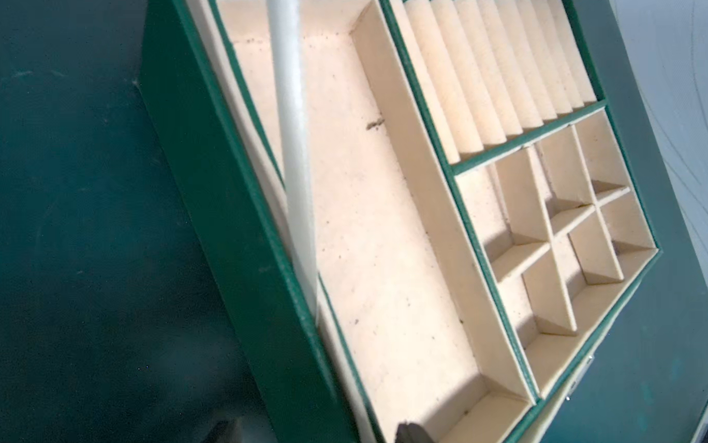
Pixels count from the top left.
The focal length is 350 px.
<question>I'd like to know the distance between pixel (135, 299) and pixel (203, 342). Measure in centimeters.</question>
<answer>~2.7 centimeters</answer>
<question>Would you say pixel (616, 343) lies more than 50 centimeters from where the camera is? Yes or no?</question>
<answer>no</answer>
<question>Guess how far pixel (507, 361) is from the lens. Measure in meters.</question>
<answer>~0.133 meters</answer>
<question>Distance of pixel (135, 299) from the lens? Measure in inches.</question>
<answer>~4.3 inches</answer>
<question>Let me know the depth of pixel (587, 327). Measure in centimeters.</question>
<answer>~17.0 centimeters</answer>
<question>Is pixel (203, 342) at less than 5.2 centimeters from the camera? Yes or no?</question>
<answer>no</answer>
